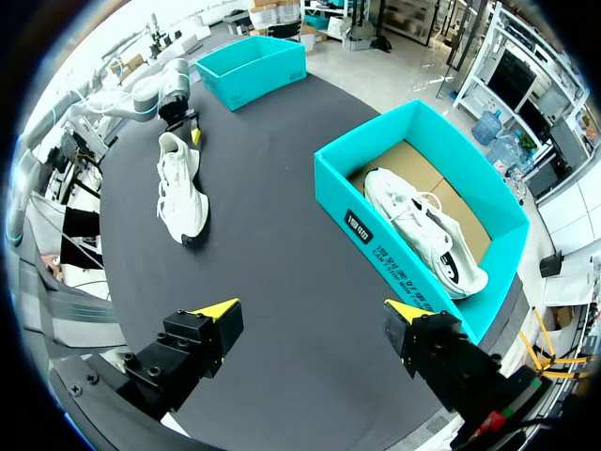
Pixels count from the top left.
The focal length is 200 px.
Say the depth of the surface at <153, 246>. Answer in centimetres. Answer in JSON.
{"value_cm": 37.3}
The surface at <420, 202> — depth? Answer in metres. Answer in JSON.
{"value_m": 0.293}
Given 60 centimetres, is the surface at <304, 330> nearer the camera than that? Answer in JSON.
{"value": true}
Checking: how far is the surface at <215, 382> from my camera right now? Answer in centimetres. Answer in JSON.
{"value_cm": 28.0}
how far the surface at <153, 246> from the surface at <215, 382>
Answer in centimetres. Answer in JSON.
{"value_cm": 35.1}
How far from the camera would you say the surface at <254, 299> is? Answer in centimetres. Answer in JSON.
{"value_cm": 33.8}
